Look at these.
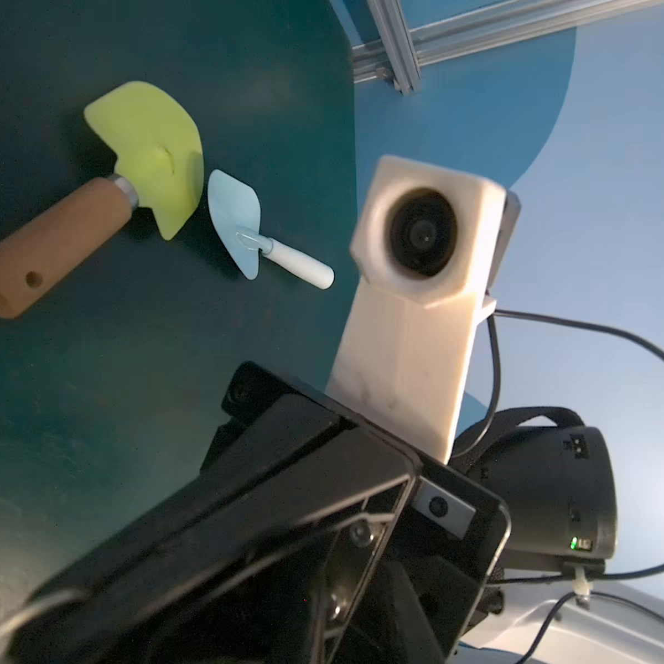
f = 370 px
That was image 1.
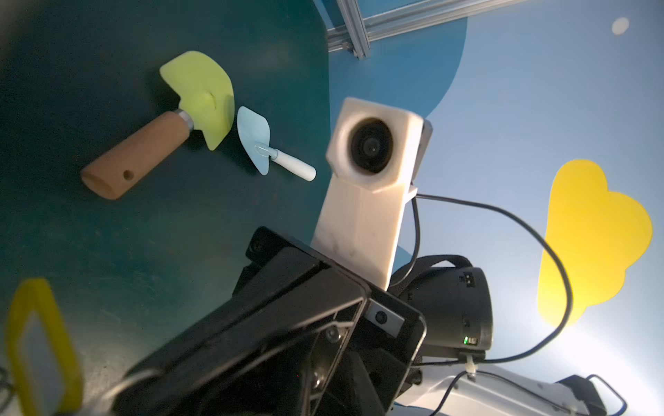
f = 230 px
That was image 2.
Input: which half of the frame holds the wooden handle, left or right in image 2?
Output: left
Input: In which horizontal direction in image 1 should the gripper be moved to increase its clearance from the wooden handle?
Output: right
